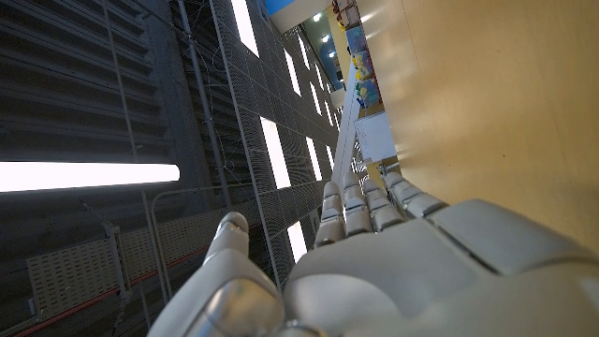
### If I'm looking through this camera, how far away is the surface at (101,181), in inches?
54.7 inches

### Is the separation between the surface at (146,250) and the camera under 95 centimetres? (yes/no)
no

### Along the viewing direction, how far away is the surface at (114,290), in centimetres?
148.6 centimetres

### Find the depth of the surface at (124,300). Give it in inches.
59.3 inches

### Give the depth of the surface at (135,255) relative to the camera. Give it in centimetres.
164.1 centimetres

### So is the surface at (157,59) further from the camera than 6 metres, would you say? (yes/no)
no

